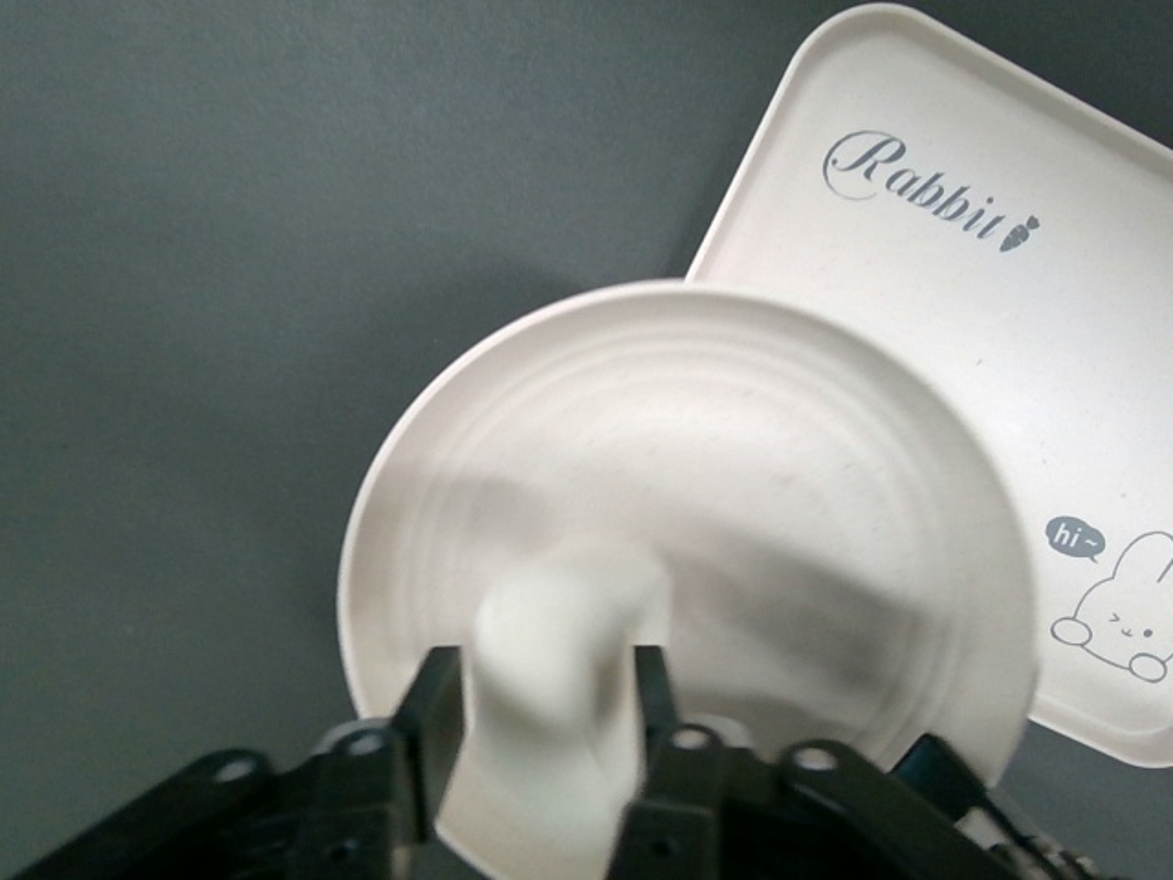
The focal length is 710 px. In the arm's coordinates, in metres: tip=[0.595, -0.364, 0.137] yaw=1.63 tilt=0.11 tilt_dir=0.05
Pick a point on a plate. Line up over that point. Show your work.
Plate: at (770, 477)
Where the gripper would land: (551, 678)
Error right in the image ≈ 0.065 m
Error up in the image ≈ 0.040 m
Image right, in the arm's axes = (cos(yaw), sin(yaw)) = (cos(1.63), sin(1.63)) = (-0.059, 0.998)
Image up, in the arm's axes = (-sin(yaw), cos(yaw)) = (-0.998, -0.059)
Move = error right × image right + error up × image up = 0.065 × (-0.059, 0.998) + 0.040 × (-0.998, -0.059) = (-0.044, 0.063) m
Target = tip + move = (0.595, -0.364) + (-0.044, 0.063) = (0.551, -0.301) m
Distance to move = √((-0.044)² + 0.063²) = 0.077 m
Already lined up (within 0.02 m)? 0.077 ≥ 0.02, so no
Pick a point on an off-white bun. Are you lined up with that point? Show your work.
Off-white bun: at (559, 624)
Where the gripper would land: (551, 678)
Error right in the image ≈ 0.001 m
Error up in the image ≈ 0.008 m
Image right, in the arm's axes = (cos(yaw), sin(yaw)) = (cos(1.63), sin(1.63)) = (-0.059, 0.998)
Image up, in the arm's axes = (-sin(yaw), cos(yaw)) = (-0.998, -0.059)
Move = error right × image right + error up × image up = 0.001 × (-0.059, 0.998) + 0.008 × (-0.998, -0.059) = (-0.008, 0.001) m
Target = tip + move = (0.595, -0.364) + (-0.008, 0.001) = (0.587, -0.363) m
Distance to move = √((-0.008)² + 0.001²) = 0.008 m
Lined up (within 0.02 m)? 0.008 < 0.02, so yes
